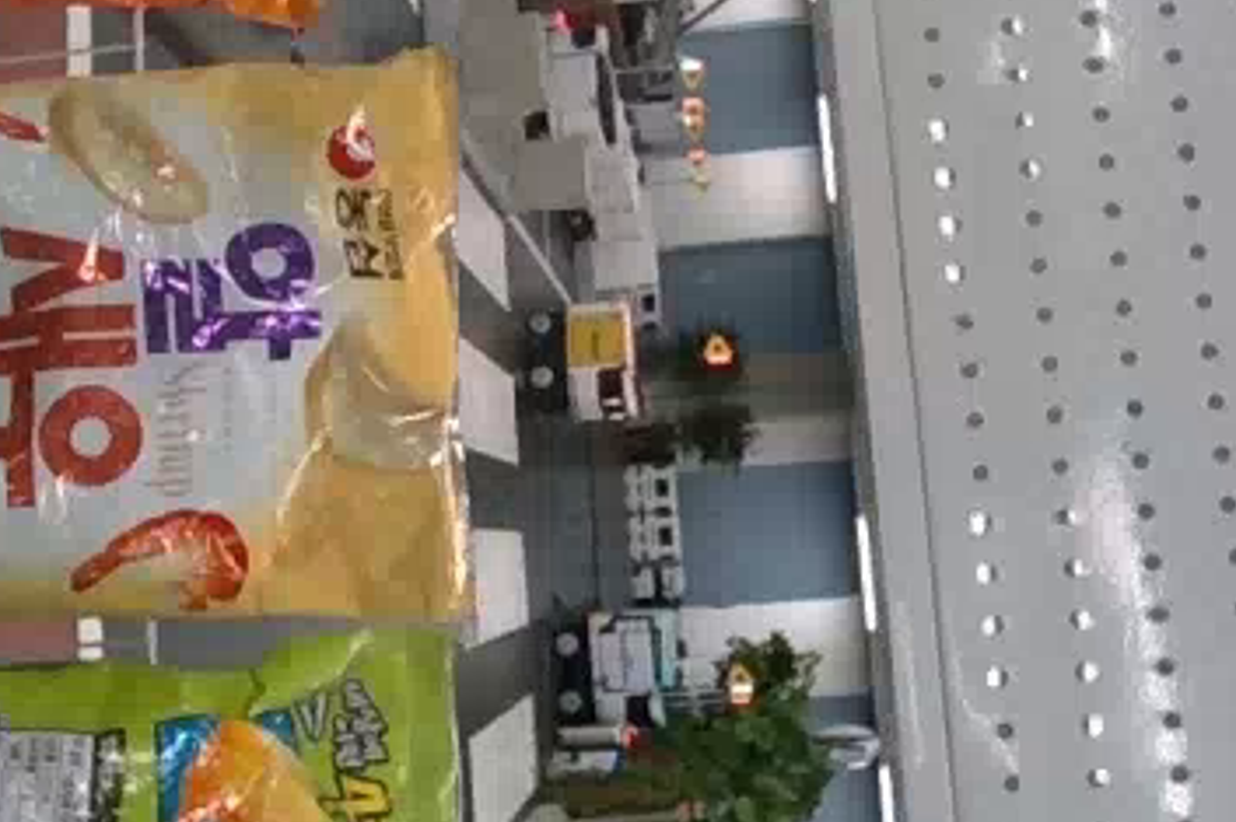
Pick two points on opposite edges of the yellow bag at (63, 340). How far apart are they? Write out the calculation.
Actual size ≈ 16.0 cm
Edge pixels: (61, 82), (67, 614)
Size in pixels = √((67 - 61)² + (614 - 82)²) = 532 px
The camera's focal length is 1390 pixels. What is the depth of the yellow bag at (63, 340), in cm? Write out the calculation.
Depth = focal length × actual size / size in pixels = 1390 × 16.0 / 532 = 41.8 cm
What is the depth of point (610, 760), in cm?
700.4
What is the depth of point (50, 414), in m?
0.390
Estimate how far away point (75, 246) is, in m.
0.397
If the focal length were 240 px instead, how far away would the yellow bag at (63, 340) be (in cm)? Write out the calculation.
Depth = focal length × actual size / size in pixels = 240 × 16.0 / 532 = 7.2 cm
